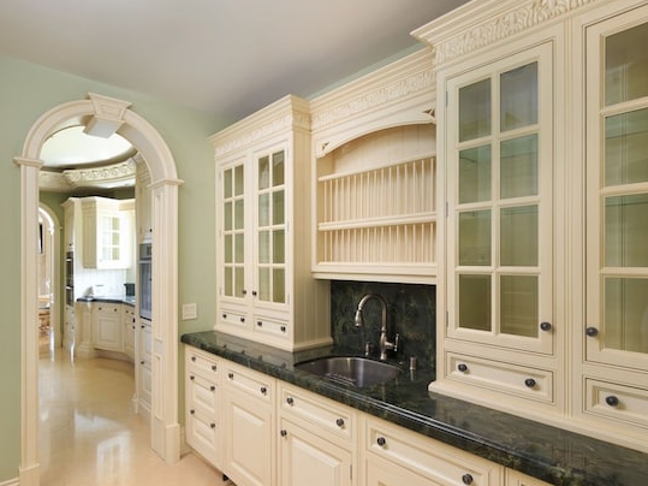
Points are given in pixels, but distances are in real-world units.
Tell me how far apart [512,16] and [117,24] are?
187cm

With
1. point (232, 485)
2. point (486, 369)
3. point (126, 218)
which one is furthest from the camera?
point (126, 218)

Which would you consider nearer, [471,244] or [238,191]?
[471,244]

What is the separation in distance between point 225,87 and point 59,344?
6128 millimetres

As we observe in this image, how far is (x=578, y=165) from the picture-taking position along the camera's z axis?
52.4 inches

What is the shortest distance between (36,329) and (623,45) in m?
3.14

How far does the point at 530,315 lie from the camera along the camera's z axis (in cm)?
145

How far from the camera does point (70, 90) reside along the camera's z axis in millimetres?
2535

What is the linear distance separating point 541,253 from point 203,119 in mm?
2696

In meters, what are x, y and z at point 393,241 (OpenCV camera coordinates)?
(0.40, -0.01, 2.30)

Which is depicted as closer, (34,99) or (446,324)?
(446,324)

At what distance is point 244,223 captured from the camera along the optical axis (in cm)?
285

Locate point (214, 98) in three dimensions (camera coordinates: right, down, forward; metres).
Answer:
(-0.84, -1.11, 2.99)

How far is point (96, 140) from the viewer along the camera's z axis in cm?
429

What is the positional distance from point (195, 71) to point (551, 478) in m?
2.72

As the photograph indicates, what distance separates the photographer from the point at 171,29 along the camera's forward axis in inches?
81.5

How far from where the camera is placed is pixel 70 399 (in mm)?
4049

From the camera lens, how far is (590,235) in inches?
51.5

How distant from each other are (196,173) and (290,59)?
3.93ft

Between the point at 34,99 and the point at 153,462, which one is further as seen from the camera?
the point at 153,462

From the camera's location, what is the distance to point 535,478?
1177 millimetres

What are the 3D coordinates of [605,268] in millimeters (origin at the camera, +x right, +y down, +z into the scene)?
(874, 81, 1286)

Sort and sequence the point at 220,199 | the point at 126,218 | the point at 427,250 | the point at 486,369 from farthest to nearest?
1. the point at 126,218
2. the point at 220,199
3. the point at 427,250
4. the point at 486,369
